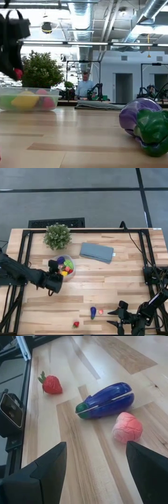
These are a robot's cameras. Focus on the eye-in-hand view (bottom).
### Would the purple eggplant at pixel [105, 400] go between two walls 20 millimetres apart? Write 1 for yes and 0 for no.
0

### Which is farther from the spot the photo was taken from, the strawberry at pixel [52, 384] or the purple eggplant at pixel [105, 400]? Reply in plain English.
The strawberry is deeper.

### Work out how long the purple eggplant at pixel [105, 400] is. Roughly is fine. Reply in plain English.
I'd guess 71 millimetres.

